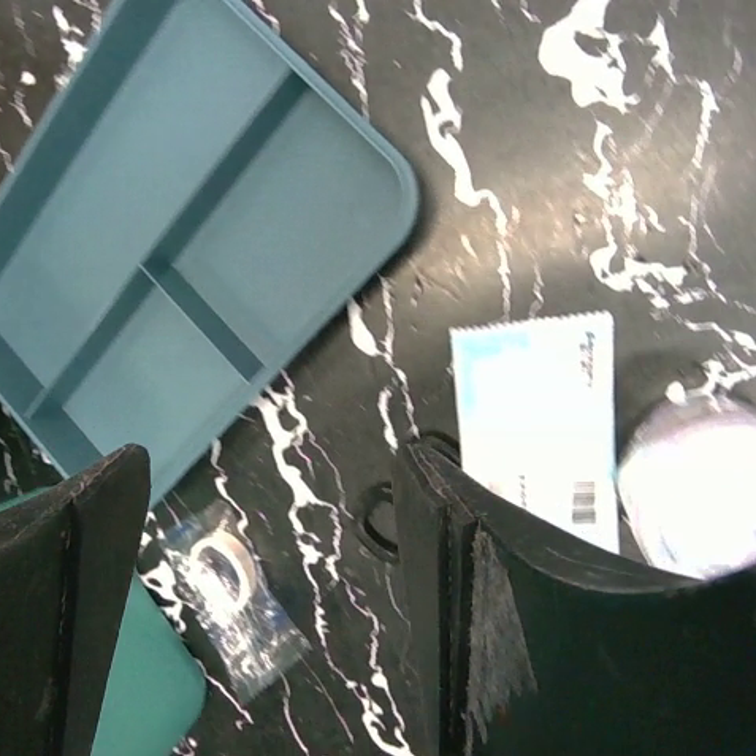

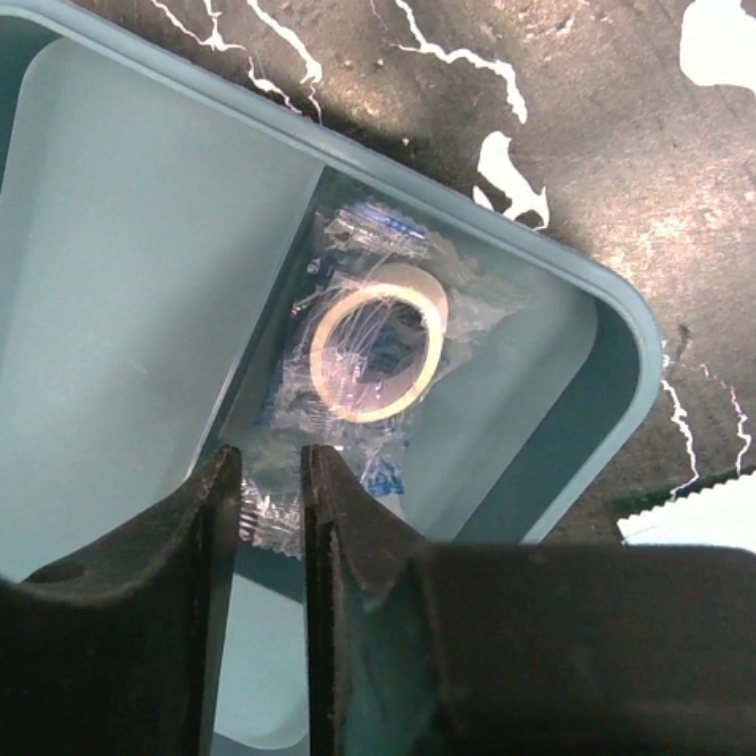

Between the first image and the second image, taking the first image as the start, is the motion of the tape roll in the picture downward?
no
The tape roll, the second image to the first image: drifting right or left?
left
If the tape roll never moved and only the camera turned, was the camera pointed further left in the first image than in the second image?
no
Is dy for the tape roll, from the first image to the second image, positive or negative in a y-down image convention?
negative
